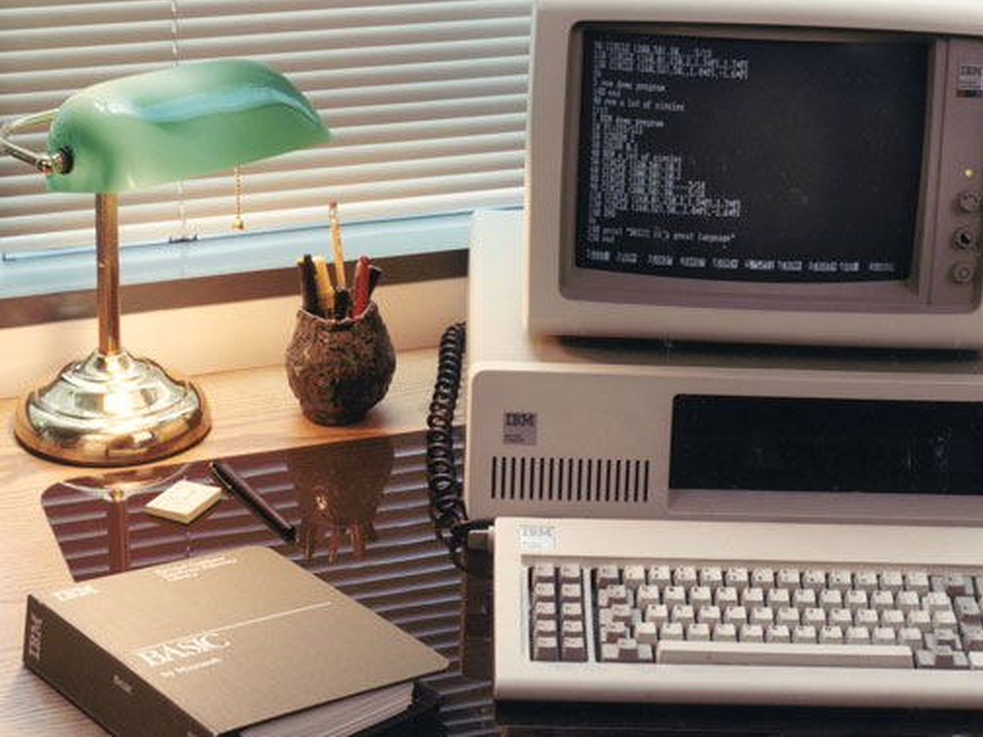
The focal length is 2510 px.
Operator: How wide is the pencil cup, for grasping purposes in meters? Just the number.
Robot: 0.10
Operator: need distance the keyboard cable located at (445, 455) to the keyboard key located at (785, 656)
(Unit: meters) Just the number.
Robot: 0.46
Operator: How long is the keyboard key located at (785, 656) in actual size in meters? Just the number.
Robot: 0.20
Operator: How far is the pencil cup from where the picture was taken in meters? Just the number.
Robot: 2.34
